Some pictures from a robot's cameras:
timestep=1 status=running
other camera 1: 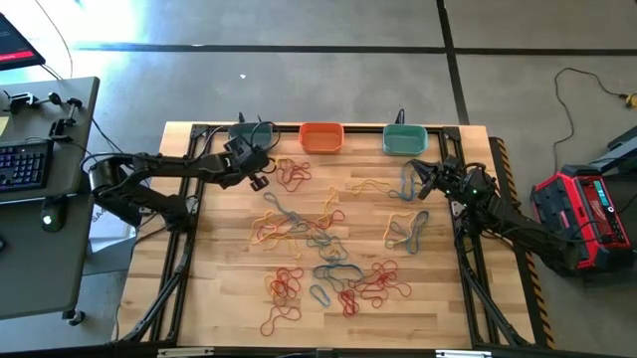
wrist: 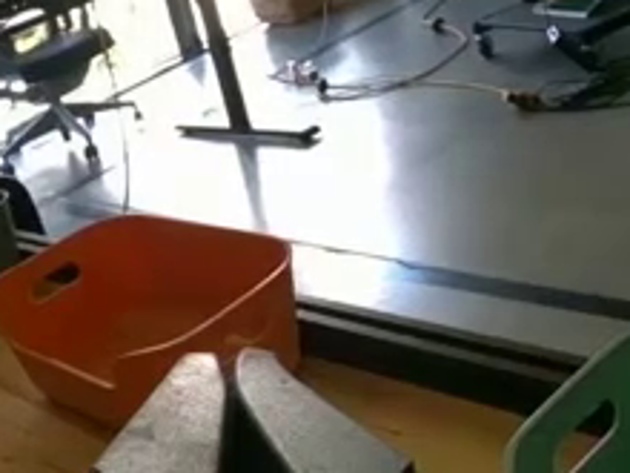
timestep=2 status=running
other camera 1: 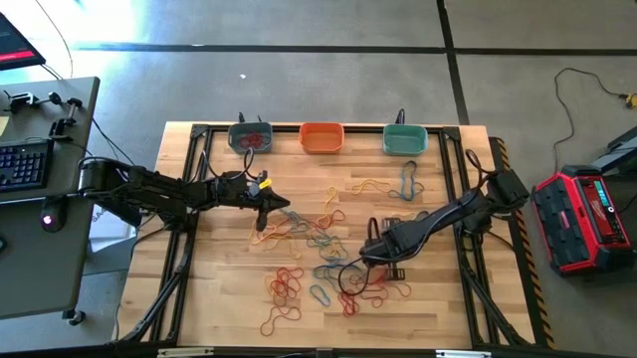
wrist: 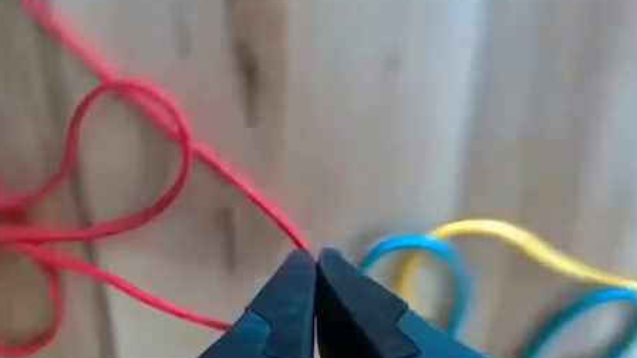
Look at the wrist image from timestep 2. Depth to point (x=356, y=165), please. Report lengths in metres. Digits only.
0.11
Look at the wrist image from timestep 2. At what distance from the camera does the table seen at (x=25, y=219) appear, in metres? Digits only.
0.10
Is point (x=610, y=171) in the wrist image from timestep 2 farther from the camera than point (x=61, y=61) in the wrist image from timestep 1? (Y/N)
N.
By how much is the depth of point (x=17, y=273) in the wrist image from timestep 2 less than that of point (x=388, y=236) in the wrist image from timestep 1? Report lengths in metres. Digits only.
2.46
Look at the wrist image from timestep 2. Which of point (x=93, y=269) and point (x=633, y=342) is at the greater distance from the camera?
point (x=633, y=342)
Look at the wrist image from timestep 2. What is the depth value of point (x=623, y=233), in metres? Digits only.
0.13
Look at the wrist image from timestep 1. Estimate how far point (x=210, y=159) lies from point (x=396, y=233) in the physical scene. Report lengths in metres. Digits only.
1.13
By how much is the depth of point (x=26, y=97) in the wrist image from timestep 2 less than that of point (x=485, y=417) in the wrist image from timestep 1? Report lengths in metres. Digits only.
0.29
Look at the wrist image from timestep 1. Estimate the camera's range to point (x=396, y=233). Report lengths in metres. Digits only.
2.57
